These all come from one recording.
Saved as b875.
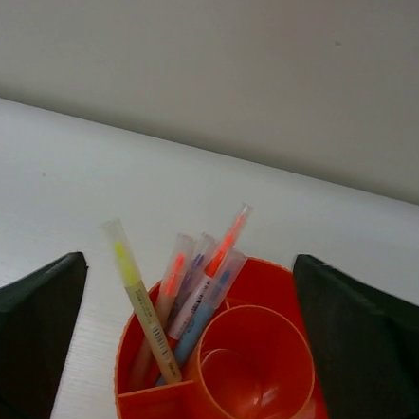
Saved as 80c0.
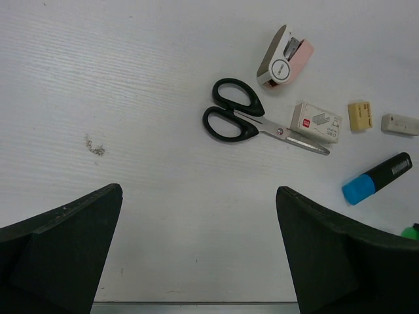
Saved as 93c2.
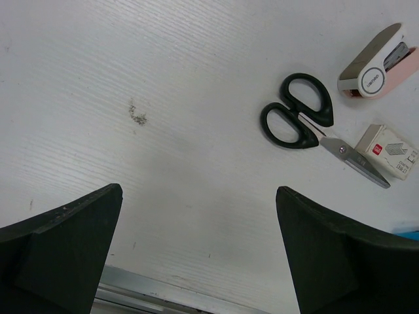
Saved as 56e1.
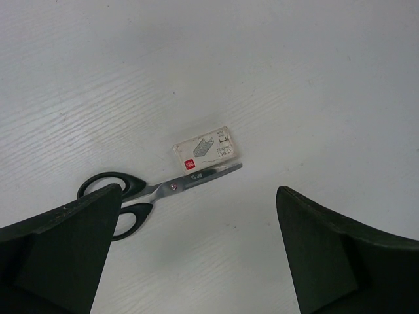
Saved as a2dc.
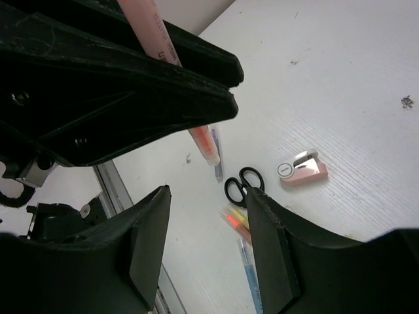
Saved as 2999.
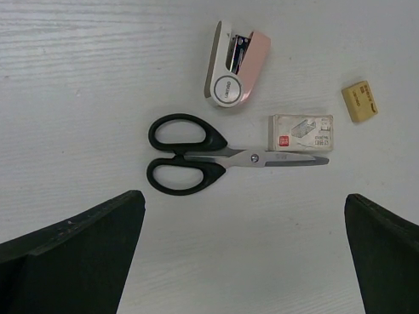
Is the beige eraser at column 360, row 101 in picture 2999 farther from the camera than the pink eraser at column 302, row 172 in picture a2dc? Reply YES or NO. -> NO
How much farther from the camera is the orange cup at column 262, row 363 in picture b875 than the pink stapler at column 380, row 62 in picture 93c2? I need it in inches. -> 2.1 in
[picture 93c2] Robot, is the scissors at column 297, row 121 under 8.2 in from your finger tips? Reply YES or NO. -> YES
